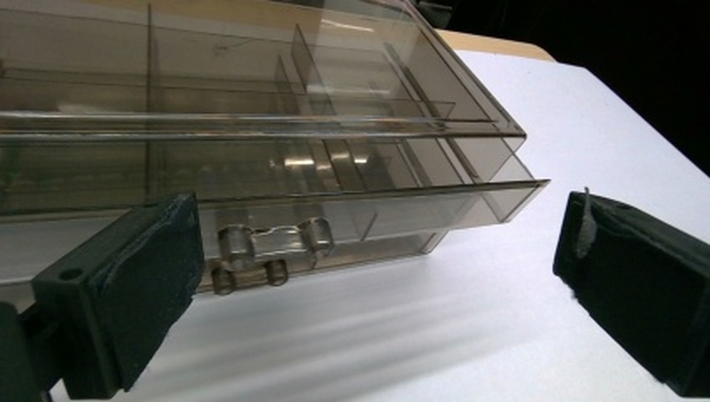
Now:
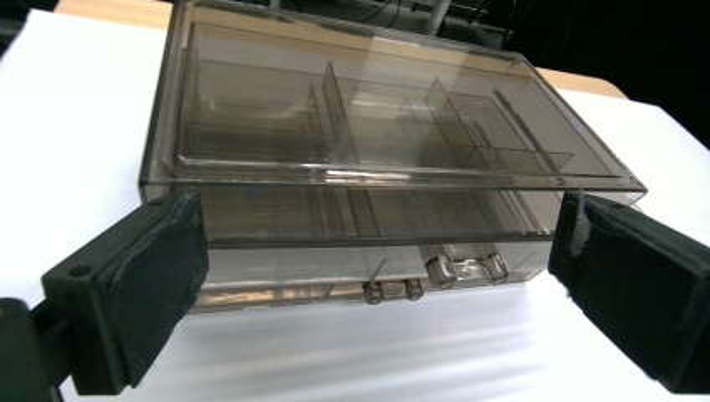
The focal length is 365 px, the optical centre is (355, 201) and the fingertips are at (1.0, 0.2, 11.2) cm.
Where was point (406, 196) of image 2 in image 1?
[216, 150]
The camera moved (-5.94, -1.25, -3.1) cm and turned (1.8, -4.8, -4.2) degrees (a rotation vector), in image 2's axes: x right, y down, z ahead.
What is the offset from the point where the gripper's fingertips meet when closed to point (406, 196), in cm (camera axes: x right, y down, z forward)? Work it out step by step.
Same point in image 1: (216, 150)
Lens distortion: small
Corrected for the turn = (216, 150) rotated by (-1.8, 4.8, 4.2) degrees = (254, 154)
Disparity in x = 254 - 406 = -152 px
Pixels from centre = 254 - 355 = -101 px
Depth = (focal length * move right - pixels from centre * move ahead) / disparity = (365 * (-5.94) - (-101) * (-3.1)) / (-152) = (-2168.1 - 313.1) / (-152) = -2481.2 / (-152) = 16.3 cm
Right of the camera = (x - centre x) * depth / focal length = (406 - 355) * 16.3 / 365 = 2.3 cm
Down from the camera = (y - centre y) * depth / focal length = (196 - 201) * 16.3 / 365 = -0.2 cm
From the fingertips = (right, down, depth) - fingertips = (2.3, -0.2, 16.3) - (1.0, 0.2, 11.2) = (1.3, -0.4, 5.1) cm
Between the fingers? no
